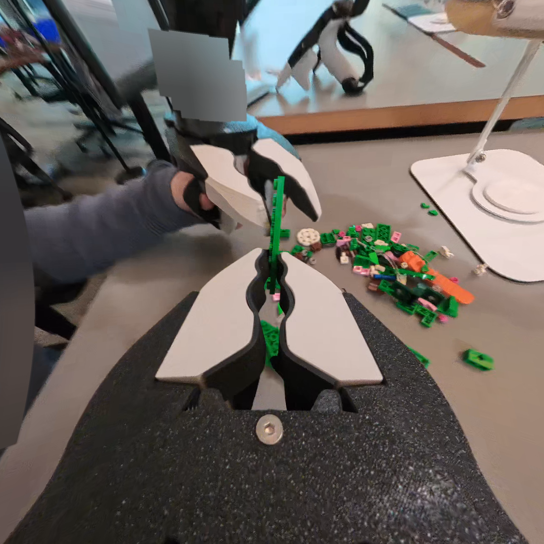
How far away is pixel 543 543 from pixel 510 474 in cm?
3.0

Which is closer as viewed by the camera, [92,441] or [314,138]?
[92,441]

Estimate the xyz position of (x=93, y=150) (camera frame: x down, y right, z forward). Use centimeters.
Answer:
(-116.2, -170.3, 217.5)

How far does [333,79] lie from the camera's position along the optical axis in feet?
1.572

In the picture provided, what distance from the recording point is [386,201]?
1.030 feet

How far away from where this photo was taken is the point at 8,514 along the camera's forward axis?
0.163m

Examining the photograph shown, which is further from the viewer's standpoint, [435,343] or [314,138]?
[314,138]

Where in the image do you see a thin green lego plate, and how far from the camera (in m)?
(277, 218), 0.119 m

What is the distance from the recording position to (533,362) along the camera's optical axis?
0.184 meters

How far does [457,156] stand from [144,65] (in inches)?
19.80

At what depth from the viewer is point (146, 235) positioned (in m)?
0.288

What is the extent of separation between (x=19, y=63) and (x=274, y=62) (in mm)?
2158

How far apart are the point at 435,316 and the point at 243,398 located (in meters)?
0.186

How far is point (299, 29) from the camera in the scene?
2.669 feet

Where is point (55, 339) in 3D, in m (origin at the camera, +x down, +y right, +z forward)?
(0.148, -0.476, 0.502)

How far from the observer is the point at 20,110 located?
10.406 ft

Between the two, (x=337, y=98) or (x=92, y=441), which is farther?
(x=337, y=98)

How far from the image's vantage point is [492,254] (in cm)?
24.4

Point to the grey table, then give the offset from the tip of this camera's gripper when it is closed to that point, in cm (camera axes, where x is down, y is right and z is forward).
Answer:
(368, 165), offset (-16.3, 15.5, 22.5)
